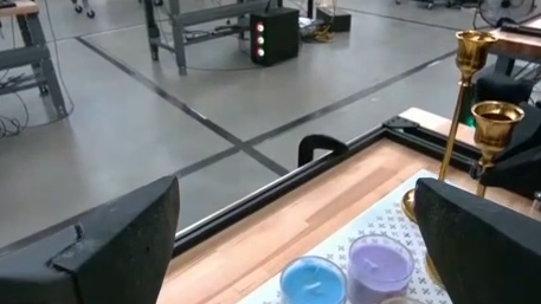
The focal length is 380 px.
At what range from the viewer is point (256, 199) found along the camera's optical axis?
672 millimetres

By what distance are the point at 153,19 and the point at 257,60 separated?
1.11 meters

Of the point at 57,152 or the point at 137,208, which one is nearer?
the point at 137,208

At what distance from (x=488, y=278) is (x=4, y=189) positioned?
2.56 m

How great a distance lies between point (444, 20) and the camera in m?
5.06

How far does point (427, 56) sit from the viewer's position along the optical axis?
155.84 inches

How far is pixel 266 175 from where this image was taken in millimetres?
2225

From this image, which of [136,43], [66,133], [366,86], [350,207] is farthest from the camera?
[136,43]

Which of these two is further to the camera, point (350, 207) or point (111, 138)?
point (111, 138)

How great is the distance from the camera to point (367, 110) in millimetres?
2920

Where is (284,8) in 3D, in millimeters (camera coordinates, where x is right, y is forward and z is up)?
(141, 3862, 1470)

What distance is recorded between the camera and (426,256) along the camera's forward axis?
0.37m

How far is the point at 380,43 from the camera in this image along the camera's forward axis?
4.37 m

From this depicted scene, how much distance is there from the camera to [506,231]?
0.241 feet

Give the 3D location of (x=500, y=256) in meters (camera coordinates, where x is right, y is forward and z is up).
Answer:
(0.044, 0.075, -0.020)

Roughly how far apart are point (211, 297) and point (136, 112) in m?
2.67

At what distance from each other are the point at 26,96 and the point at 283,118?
2238 mm

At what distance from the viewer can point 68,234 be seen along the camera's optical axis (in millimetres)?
71

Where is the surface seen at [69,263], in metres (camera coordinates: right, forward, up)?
(-0.032, 0.062, -0.018)

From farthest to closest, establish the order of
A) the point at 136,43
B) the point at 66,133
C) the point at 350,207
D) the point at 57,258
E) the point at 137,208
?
the point at 136,43 > the point at 66,133 > the point at 350,207 > the point at 137,208 > the point at 57,258

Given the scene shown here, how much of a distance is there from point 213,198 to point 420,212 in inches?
78.41

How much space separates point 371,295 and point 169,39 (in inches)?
162.13

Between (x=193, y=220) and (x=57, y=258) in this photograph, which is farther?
(x=193, y=220)
